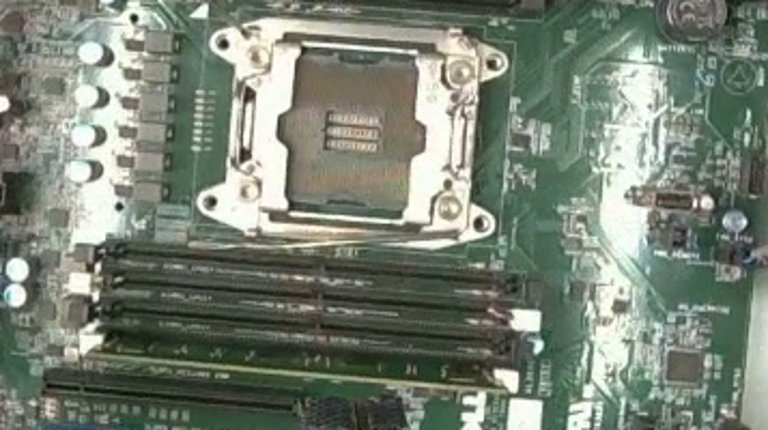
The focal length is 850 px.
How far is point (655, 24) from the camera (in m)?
0.293
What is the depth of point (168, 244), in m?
0.294
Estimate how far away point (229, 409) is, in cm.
29.8
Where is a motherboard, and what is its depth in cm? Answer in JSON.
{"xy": [295, 145], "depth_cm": 29.3}
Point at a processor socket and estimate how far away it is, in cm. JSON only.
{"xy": [351, 112], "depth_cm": 29.3}
